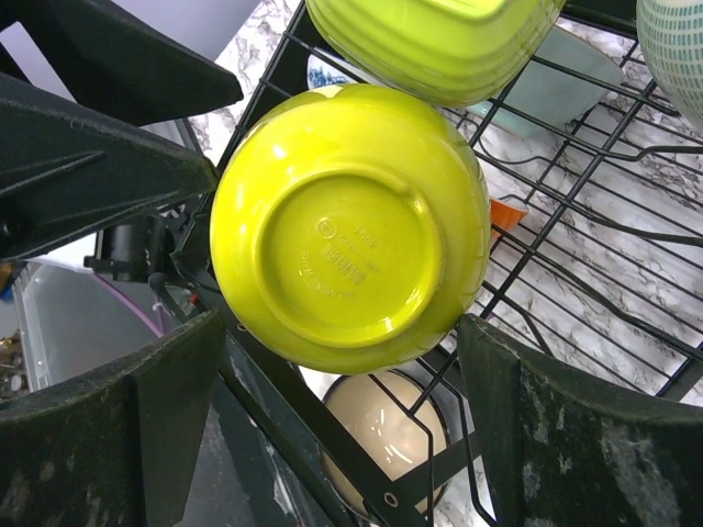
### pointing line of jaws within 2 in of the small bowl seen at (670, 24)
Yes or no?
No.

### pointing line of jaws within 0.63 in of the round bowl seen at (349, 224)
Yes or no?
No.

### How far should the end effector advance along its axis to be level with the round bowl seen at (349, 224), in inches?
0.3 in ahead.

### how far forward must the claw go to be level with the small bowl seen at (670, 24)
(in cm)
3.3 cm in the pointing direction.

